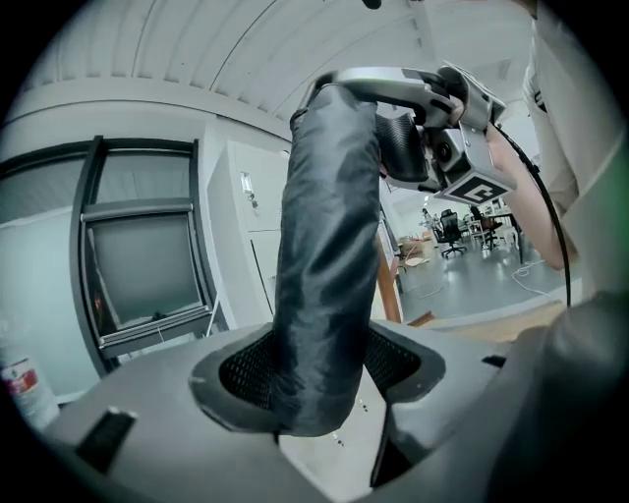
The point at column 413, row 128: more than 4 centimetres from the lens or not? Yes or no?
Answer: Yes.
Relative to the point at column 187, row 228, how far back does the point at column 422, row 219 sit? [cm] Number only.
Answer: 444.1
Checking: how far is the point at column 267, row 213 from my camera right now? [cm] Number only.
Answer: 59.9
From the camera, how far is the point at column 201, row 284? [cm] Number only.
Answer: 87.7
